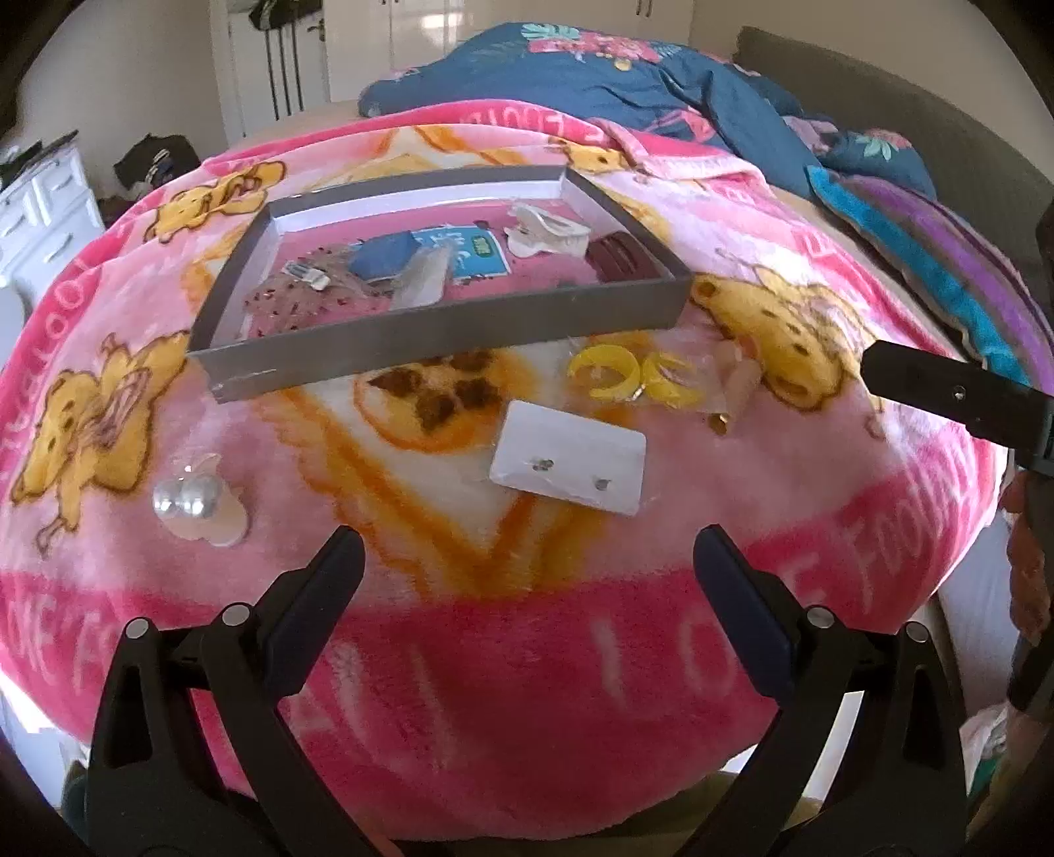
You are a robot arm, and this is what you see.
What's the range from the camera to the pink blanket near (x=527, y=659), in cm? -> ~12.9 cm
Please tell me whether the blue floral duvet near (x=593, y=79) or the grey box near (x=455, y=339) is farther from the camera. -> The blue floral duvet
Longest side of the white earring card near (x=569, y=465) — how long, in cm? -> ~6.5 cm
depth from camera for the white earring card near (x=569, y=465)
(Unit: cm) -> ~16.8 cm
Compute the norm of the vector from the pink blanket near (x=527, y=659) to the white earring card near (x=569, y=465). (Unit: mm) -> ~80 mm
